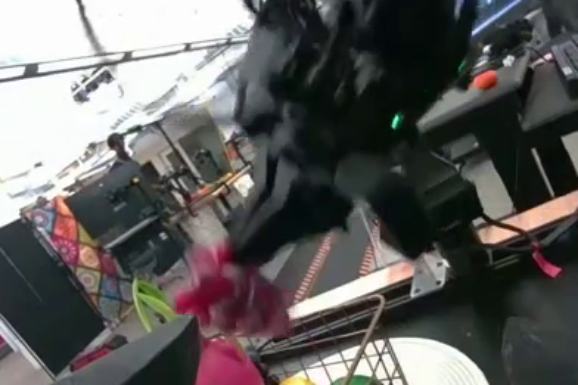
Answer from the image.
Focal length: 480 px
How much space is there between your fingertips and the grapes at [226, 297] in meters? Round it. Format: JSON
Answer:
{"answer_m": 0.22}
